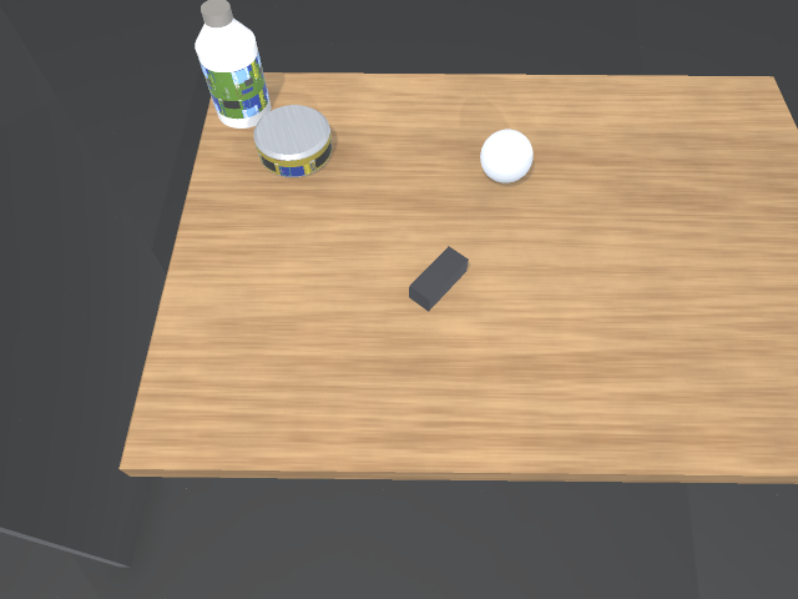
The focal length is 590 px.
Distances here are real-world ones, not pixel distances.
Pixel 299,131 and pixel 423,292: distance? 240 mm
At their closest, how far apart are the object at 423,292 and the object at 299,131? 183 mm
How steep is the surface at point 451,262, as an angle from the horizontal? 0 degrees
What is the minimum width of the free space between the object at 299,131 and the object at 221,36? 24 mm
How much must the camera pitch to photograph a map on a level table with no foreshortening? 30 degrees
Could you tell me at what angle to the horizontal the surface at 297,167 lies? 90 degrees
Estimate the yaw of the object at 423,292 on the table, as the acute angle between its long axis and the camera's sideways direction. 50 degrees
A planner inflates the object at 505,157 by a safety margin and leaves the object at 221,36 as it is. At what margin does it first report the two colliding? 262 mm
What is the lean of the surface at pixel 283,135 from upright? 90 degrees
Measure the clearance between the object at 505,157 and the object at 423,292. 105 mm
